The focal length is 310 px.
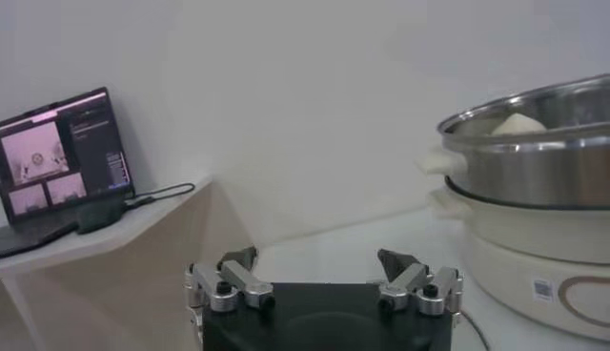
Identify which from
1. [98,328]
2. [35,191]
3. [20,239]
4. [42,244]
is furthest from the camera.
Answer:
[98,328]

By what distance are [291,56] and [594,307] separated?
0.60 meters

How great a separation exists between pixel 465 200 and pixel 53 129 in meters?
0.85

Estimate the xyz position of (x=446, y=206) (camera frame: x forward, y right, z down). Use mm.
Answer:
(394, 176, 37)

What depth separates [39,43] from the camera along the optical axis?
0.71m

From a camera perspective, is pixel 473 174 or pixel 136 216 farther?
pixel 136 216

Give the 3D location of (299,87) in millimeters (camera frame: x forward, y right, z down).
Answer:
(668, -15, -191)

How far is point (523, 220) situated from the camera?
31.2cm

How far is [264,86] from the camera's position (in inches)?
26.60

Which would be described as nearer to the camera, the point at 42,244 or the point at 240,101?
the point at 42,244

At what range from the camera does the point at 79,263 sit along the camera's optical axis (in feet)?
2.71

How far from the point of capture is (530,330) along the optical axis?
342 mm

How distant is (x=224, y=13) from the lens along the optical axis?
2.130ft

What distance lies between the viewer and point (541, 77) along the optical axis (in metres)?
0.61

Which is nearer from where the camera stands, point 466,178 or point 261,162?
point 466,178

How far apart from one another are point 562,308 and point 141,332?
0.95 metres

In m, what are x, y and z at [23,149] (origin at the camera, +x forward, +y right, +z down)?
(0.726, -0.663, -0.065)

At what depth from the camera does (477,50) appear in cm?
61.4

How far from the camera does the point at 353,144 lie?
685 millimetres

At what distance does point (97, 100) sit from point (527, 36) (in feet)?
2.96

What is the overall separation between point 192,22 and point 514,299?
73.7 cm

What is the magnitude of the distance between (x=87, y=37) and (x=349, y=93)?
0.60 metres

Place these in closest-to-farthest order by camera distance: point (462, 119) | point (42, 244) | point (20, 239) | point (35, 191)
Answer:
1. point (462, 119)
2. point (42, 244)
3. point (20, 239)
4. point (35, 191)
